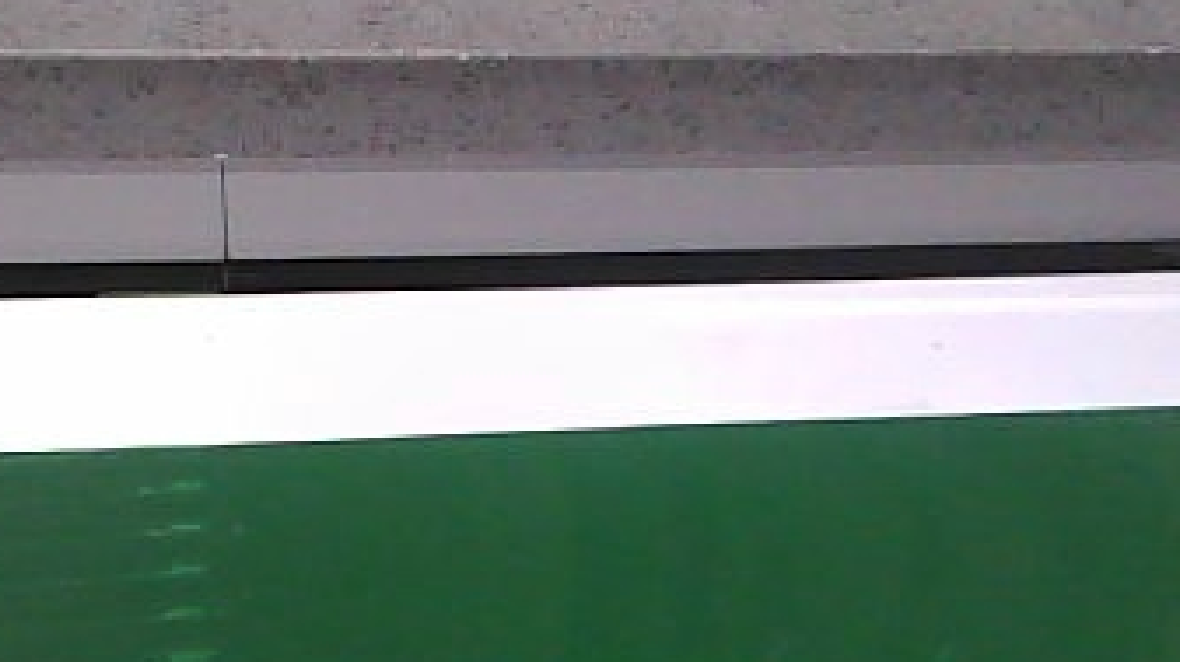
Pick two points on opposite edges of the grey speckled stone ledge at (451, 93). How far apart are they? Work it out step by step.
Real size ≈ 3.6 cm
Edges: (451, 56), (452, 158)
Apparent size = √((452 - 451)² + (158 - 56)²) = 102 px
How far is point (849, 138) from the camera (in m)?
0.599
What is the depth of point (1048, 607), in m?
0.415
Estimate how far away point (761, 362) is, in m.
0.601
